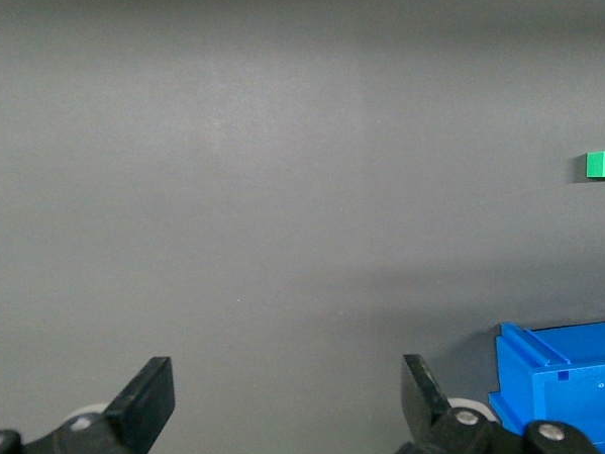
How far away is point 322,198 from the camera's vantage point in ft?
1.905

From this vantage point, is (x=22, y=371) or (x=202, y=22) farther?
(x=22, y=371)

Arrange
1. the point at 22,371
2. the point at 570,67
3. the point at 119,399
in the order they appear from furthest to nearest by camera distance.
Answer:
the point at 22,371
the point at 570,67
the point at 119,399

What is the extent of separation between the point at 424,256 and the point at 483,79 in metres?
0.265

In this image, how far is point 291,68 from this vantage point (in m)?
0.557

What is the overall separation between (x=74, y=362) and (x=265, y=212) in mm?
401

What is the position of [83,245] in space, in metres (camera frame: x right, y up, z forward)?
(-0.338, -0.028, 0.610)

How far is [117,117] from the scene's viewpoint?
0.580 m

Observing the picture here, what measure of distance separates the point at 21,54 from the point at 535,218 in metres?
0.785

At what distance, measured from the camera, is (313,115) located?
56.5 cm

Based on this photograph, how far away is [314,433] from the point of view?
635mm

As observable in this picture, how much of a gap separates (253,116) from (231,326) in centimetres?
32.1

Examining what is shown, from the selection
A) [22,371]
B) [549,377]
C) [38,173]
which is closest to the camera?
[549,377]

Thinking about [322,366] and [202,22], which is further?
[322,366]

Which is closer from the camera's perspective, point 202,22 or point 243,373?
point 202,22

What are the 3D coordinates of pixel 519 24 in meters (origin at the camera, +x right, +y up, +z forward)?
(0.300, 0.279, 0.532)

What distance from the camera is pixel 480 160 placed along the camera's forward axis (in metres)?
0.561

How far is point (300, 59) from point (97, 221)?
0.389m

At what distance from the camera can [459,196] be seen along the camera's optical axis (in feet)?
1.869

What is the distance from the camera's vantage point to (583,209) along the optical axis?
1.844 feet

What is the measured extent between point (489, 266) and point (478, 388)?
0.201 meters

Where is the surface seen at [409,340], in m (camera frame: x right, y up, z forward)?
(0.168, -0.177, 0.604)

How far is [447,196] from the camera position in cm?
57.0
